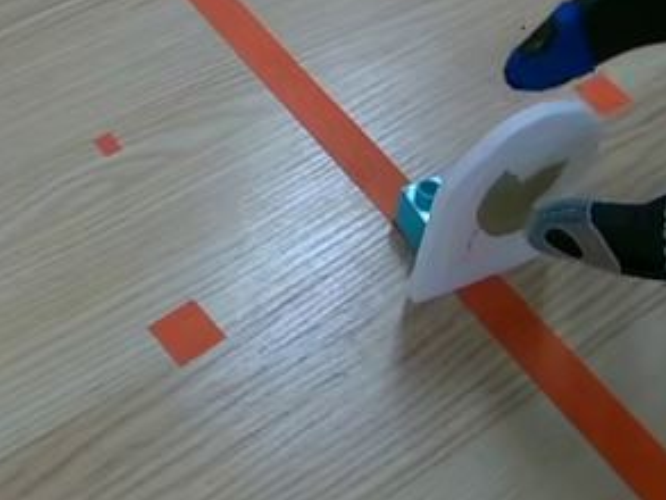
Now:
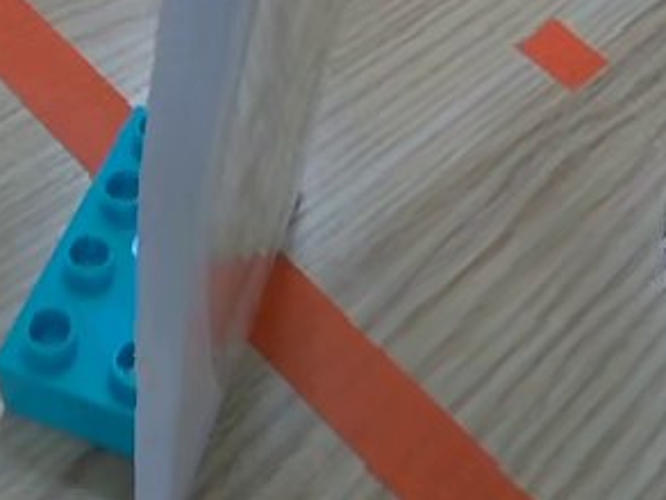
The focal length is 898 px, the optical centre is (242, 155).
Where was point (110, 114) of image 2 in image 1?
[331, 114]
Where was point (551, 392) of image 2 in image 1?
[564, 276]
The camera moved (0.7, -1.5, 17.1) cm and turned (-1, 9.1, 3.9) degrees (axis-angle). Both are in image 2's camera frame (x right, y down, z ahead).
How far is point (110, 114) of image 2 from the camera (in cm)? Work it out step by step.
Same point in image 1: (331, 114)
Lens distortion: small
Corrected for the turn = (331, 114) rotated by (1, -9.1, -3.9) degrees = (185, 97)
Parallax in x = 185 − 110 = 75 px
Pixels from centre = 185 − 242 = -57 px
Depth = (focal length × move right − pixels from centre × move ahead) / parallax = (898 × 0.7 − (-57) × 17.1) / 75 = (628.6 − (-974.7)) / 75 = 1603.3 / 75 = 21.4 cm
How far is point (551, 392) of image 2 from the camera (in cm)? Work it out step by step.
Same point in image 1: (564, 276)
Lens distortion: small
Corrected for the turn = (564, 276) rotated by (1, -9.1, -3.9) degrees = (417, 239)
Parallax in y = 239 − 392 = -153 px
Pixels from centre = 239 − 155 = 84 px
Depth = (focal length × move down − pixels from centre × move ahead) / parallax = (898 × (-1.5) − 84 × 17.1) / (-153) = (-1347 − 1436.4) / (-153) = -2783.4 / (-153) = 18.2 cm
